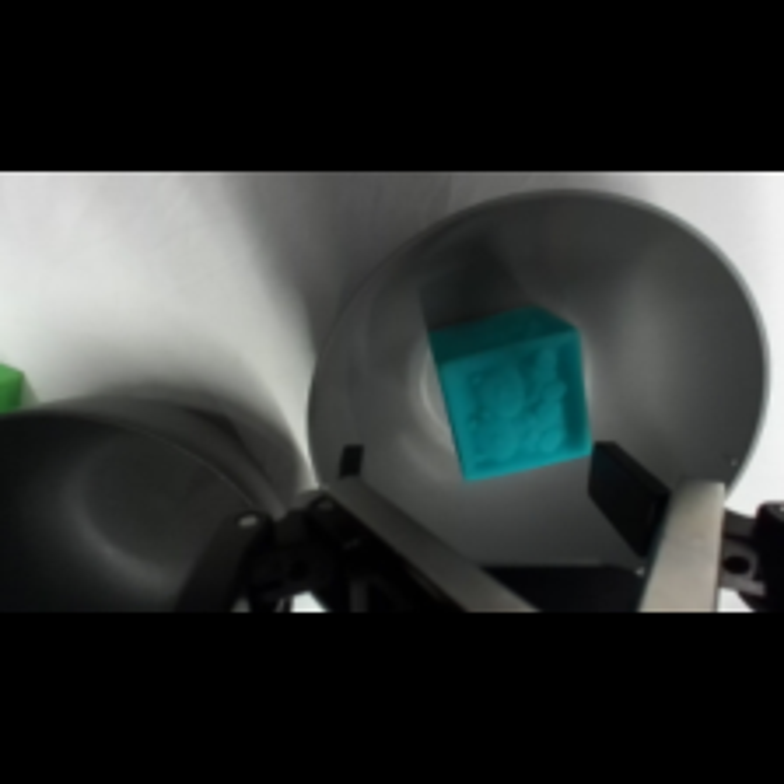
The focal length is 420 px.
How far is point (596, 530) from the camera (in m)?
0.205
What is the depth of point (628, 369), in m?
0.207
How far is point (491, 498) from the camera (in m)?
0.229
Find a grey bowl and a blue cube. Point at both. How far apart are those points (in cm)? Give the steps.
Grey bowl: pixel (684, 299), depth ≈ 17.1 cm
Blue cube: pixel (512, 393), depth ≈ 17.1 cm
Offset in the image plane ≈ 7.9 cm
Depth offset = 17.1 − 17.1 = 0.0 cm
Total distance = √(offset in the image plane² + depth offset²) = √(7.9² + 0.0²) = 7.9 cm
